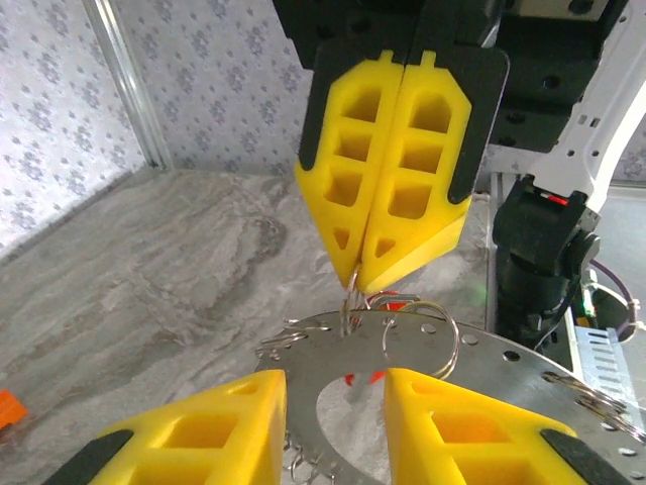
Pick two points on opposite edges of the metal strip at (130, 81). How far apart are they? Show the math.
True span ≈ 5.4 cm
Endpoints: (117, 87), (141, 78)
Span in the image = √((141 - 117)² + (87 - 78)²) = 26 px
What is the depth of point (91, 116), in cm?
77.1
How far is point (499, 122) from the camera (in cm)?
14.5
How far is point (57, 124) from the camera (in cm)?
70.9
